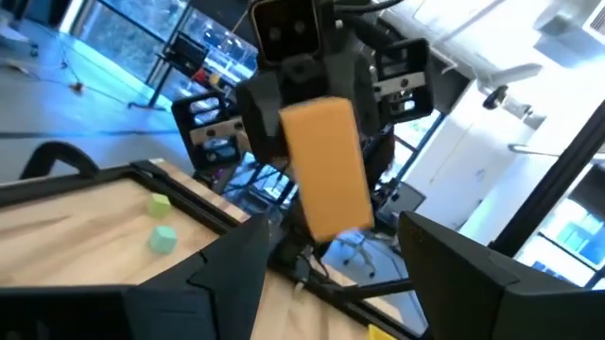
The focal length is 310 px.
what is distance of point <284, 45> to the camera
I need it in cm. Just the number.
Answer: 22.1
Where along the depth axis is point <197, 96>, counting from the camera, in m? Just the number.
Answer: 0.217
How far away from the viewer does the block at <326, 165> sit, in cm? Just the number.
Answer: 13.4
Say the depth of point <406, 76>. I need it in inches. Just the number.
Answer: 8.5
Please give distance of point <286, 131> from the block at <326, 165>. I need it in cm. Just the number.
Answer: 2.3
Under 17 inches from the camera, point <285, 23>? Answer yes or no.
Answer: yes
